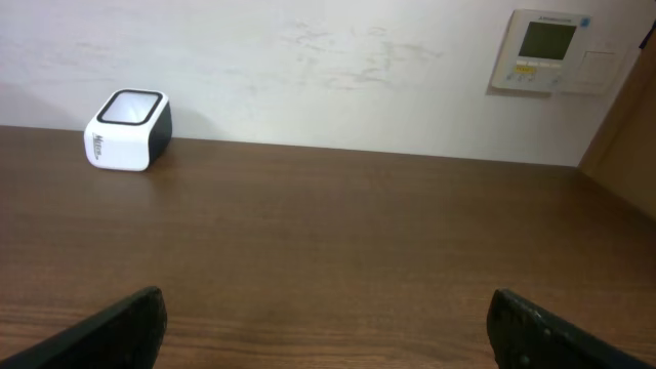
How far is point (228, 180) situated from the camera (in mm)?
493

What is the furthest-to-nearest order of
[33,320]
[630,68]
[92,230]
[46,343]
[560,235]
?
[630,68] → [560,235] → [92,230] → [33,320] → [46,343]

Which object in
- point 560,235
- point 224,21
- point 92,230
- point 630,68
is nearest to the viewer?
point 92,230

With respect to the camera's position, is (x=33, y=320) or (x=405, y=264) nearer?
(x=33, y=320)

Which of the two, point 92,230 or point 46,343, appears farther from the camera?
point 92,230

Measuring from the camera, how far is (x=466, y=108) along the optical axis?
630 millimetres

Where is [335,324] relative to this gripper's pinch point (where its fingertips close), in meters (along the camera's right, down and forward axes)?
(0.010, 0.089, 0.197)

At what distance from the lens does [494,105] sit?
0.630 m

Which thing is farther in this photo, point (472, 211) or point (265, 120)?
point (265, 120)

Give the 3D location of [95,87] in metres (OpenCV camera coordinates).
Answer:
(-0.396, -0.165, 0.570)

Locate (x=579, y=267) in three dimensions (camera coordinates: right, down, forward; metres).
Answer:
(0.308, 0.101, 0.398)

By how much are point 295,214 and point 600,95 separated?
639 millimetres

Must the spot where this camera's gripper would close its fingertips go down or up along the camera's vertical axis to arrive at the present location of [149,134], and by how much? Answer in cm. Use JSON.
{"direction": "up", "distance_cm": 10.5}

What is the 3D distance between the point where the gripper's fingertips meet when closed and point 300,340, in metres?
0.204

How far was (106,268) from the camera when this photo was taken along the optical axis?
0.322 m

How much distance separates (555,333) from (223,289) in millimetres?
292

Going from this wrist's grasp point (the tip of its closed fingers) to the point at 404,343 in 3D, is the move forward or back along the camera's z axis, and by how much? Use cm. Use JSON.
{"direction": "forward", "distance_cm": 18.6}

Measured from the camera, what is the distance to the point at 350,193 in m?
0.499

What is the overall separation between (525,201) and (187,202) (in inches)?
20.28

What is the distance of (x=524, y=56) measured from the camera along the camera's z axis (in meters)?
0.589

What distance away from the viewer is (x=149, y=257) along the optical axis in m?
0.339

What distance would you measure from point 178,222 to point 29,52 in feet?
1.412

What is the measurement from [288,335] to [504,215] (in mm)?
372

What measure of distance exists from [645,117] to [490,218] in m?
0.398

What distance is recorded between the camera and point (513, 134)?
663 mm

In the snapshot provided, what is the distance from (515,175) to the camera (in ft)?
2.051

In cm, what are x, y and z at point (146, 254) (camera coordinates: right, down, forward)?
(-18.5, 7.4, 34.3)
